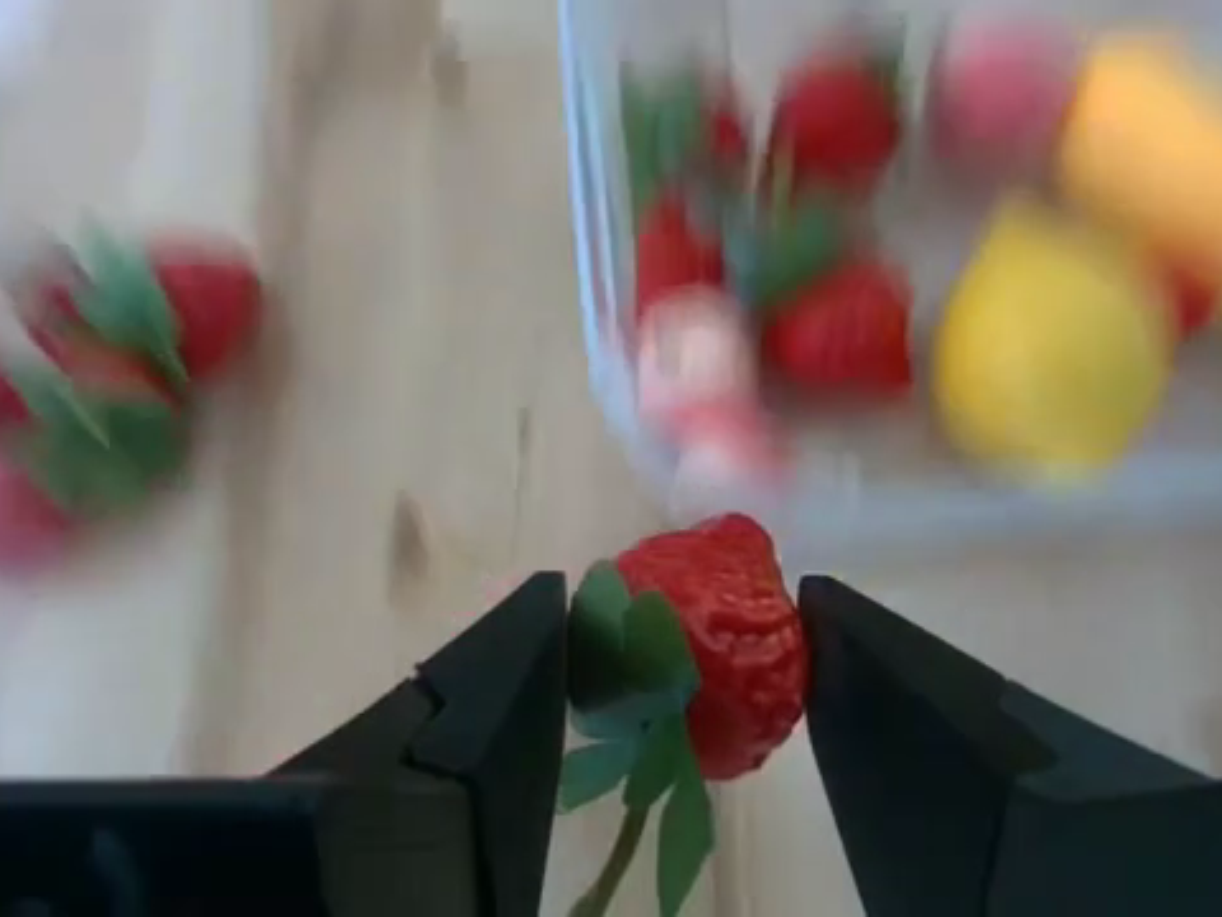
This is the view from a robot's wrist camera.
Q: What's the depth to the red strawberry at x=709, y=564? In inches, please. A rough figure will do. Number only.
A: 4
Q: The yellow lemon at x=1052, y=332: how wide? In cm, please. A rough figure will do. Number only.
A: 4
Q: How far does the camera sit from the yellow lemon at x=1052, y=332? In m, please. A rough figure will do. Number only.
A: 0.16
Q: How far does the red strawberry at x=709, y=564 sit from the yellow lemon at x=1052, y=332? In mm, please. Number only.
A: 102
